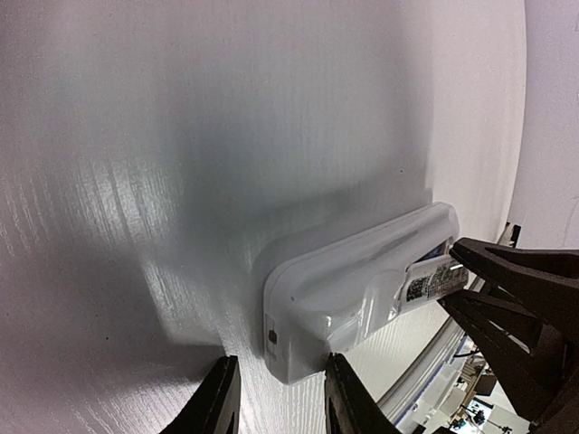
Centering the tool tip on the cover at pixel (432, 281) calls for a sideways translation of 3 inches to the right.
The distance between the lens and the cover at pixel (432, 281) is 5 inches.
